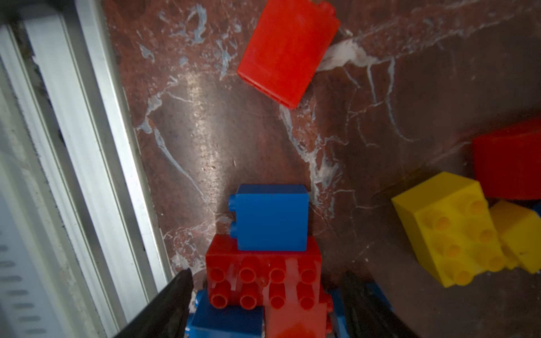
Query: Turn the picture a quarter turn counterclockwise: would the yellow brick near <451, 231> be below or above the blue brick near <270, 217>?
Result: above
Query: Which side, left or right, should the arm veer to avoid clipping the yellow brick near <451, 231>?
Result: left
